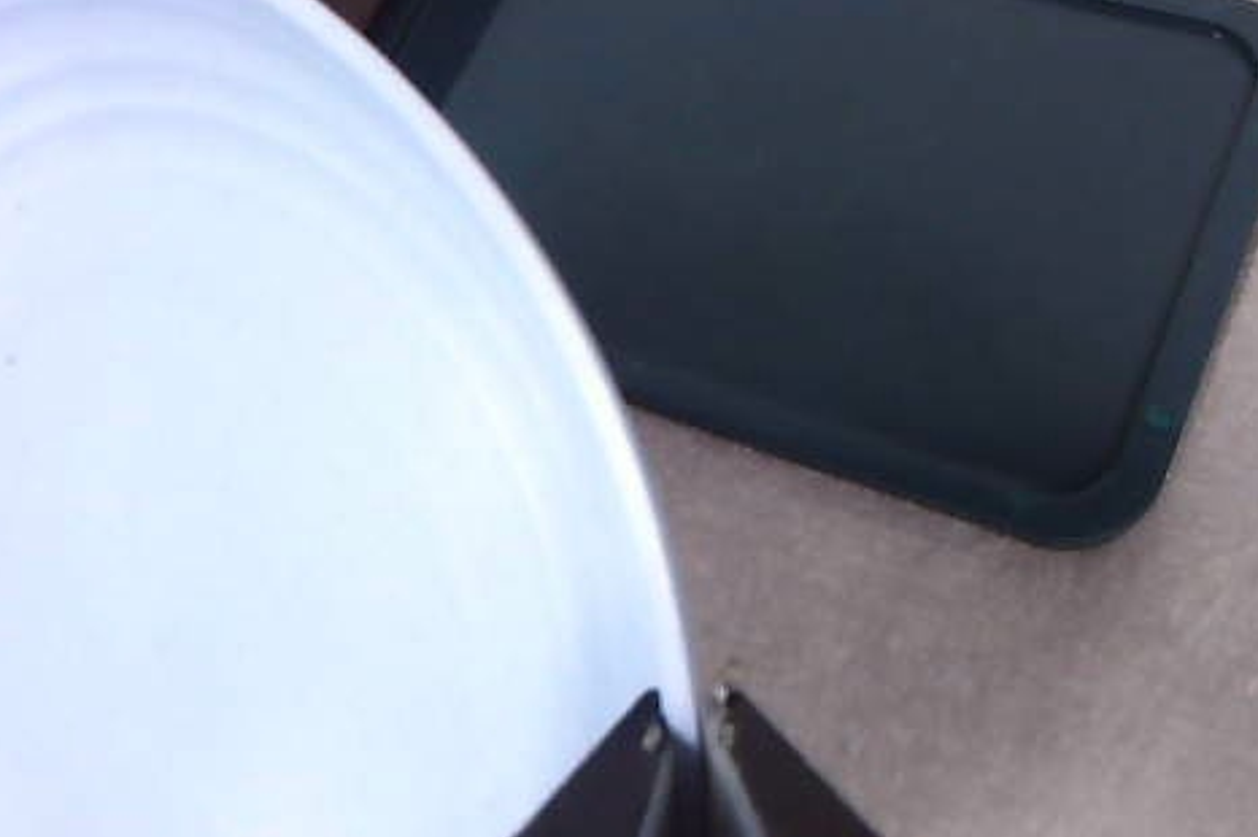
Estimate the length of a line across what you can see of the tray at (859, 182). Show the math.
Actual span ≈ 27.6 cm
Opposite edges: (376, 7), (1230, 304)
Apparent span = √((1230 − 376)² + (304 − 7)²) = 904 px
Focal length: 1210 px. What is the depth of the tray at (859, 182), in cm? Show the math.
Depth = focal length × actual span / apparent span = 1210 × 27.6 / 904 = 36.9 cm
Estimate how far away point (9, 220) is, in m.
0.167
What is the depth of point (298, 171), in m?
0.149
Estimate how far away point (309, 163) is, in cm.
14.7
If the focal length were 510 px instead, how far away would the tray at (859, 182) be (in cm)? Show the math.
Depth = focal length × actual span / apparent span = 510 × 27.6 / 904 = 15.6 cm
